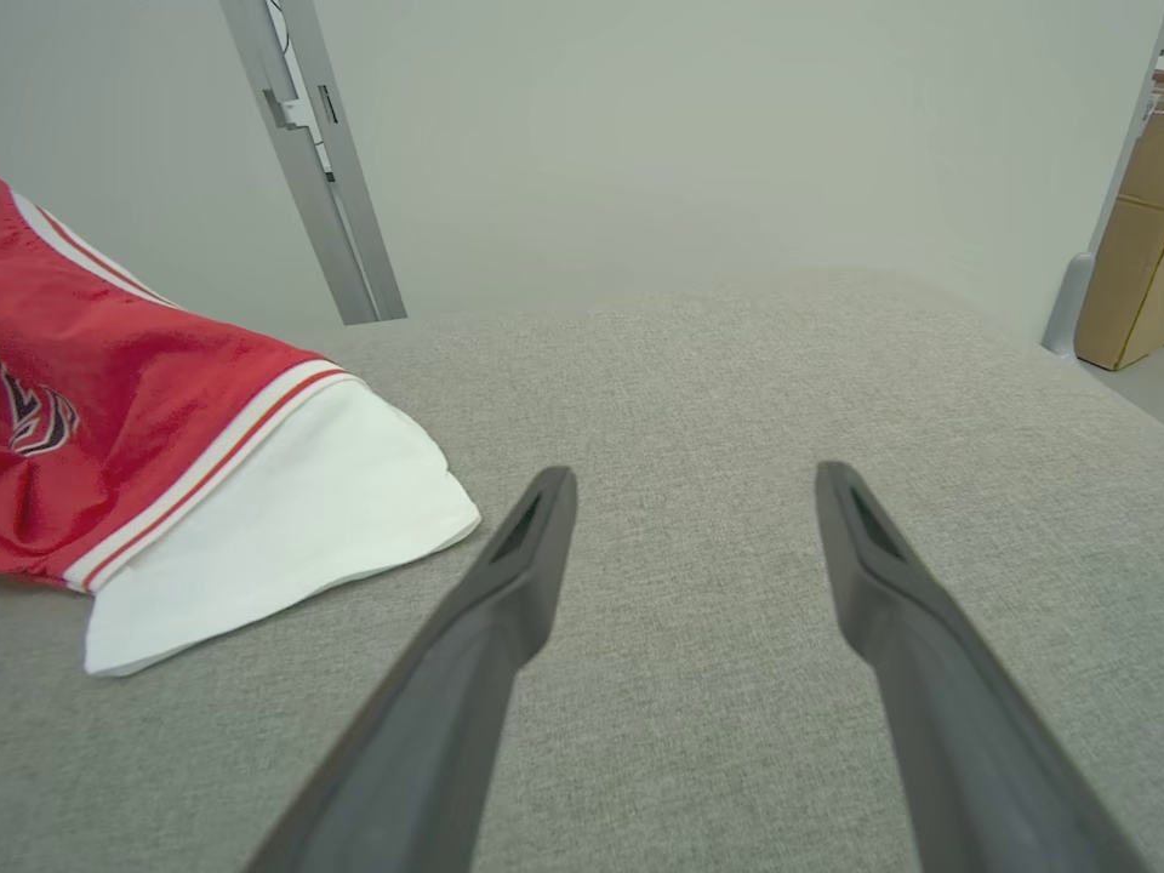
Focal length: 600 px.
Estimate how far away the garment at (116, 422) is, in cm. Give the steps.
Physical size ≈ 12.2 cm
Endpoints: (21, 576), (185, 311)
Size in pixels = sqrt((185 - 21)^2 + (576 - 311)^2) = 312 px
Distance from the camera = focal length * physical size / size in pixels = 600 * 12.2 / 312 = 23.5 cm
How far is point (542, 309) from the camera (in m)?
0.44
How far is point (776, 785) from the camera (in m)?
0.17
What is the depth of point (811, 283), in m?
0.48
